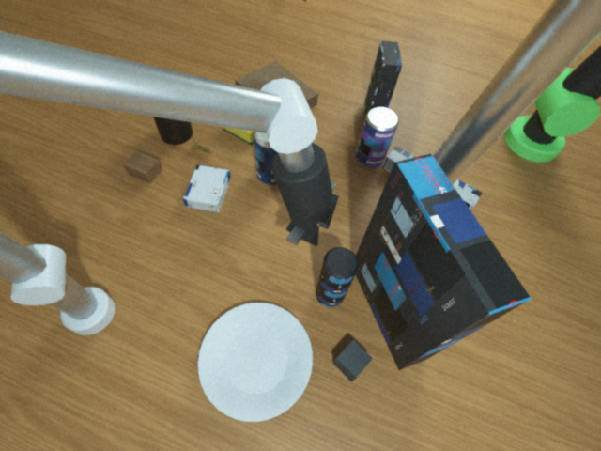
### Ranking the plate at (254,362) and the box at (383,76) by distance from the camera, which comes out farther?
the box

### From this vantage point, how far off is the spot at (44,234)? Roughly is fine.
about 679 millimeters

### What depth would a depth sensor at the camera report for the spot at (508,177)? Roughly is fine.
about 825 millimeters

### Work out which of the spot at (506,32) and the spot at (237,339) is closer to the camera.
the spot at (237,339)

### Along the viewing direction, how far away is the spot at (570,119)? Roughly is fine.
about 755 millimeters

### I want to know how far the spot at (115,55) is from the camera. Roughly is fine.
about 967 millimeters

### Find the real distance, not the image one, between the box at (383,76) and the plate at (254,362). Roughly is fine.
about 611 millimeters

